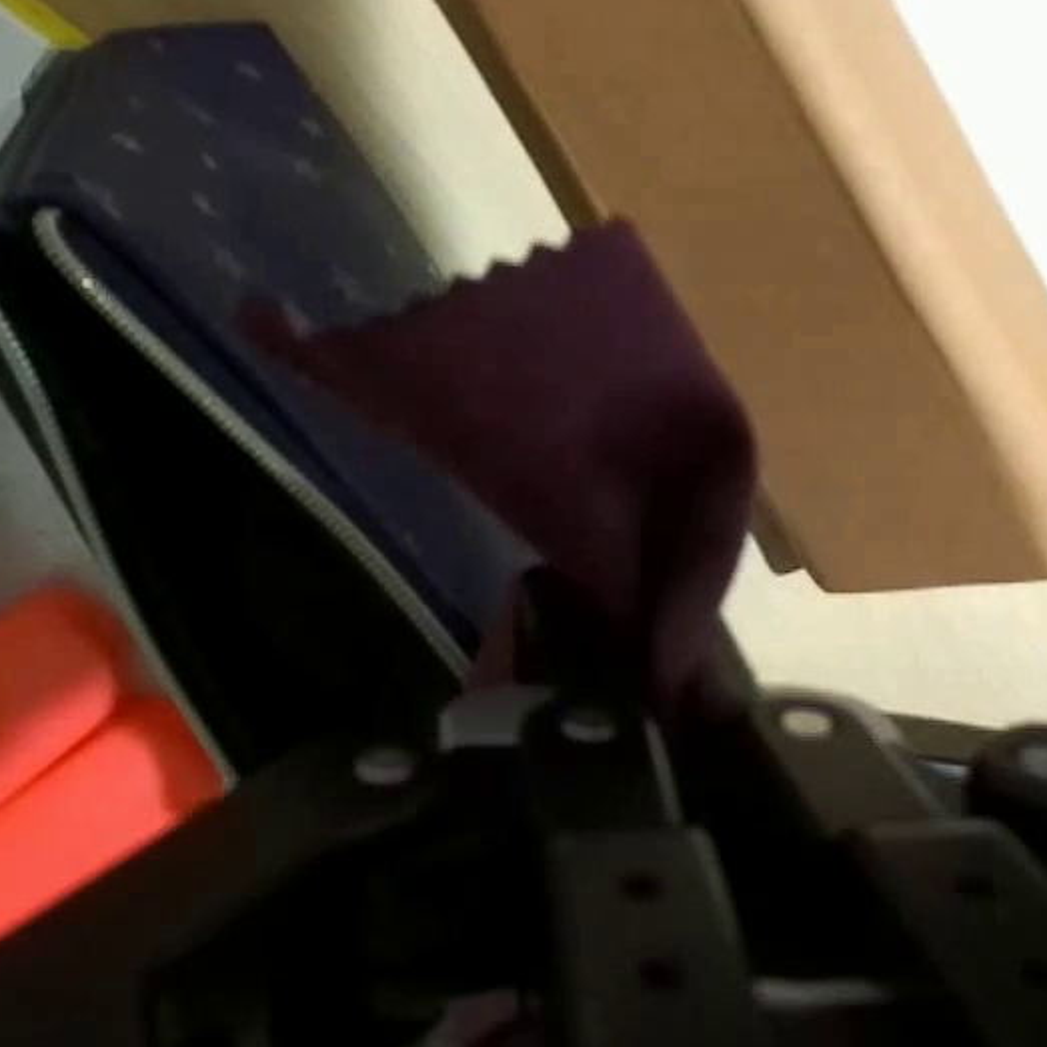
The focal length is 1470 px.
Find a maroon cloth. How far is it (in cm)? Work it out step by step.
Pixel: (543, 377)
Edges: (478, 497), (665, 291)
Apparent size = √((665 - 478)² + (497 - 291)²) = 278 px
Real size ≈ 2.9 cm
Distance = focal length × real size / apparent size = 1470 × 2.9 / 278 = 15.3 cm
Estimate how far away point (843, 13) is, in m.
0.252
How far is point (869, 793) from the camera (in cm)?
11.9
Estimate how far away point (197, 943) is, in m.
0.099
